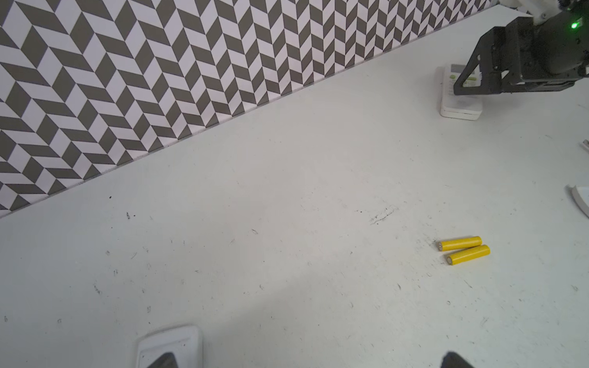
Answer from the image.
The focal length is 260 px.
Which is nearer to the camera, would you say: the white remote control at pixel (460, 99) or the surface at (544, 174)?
the surface at (544, 174)

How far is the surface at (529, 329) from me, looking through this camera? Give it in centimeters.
It's about 21.8 centimeters away.

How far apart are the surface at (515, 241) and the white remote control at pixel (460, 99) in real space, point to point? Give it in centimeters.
~23.3 centimeters

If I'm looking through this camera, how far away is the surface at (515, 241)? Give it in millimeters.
Depth: 275 millimeters.

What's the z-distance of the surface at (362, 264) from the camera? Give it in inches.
10.9 inches or so.

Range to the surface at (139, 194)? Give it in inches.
Depth: 15.1 inches.

